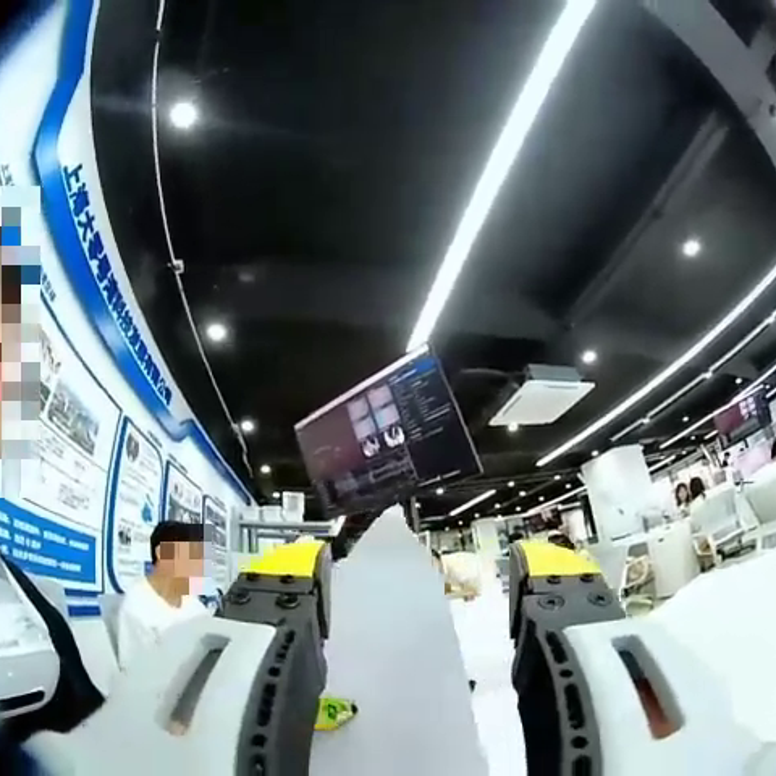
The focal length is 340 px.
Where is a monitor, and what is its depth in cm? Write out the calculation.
Location: (392, 437)
Endpoints: (360, 383), (406, 497)
Span in pixels = √((406 - 360)² + (497 - 383)²) = 123 px
Real span ≈ 35.2 cm
Distance = focal length · real span / span in pixels = 340 · 35.2 / 123 = 97.3 cm
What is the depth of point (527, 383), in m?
3.165
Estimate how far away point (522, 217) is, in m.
2.069
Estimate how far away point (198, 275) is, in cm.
204.6
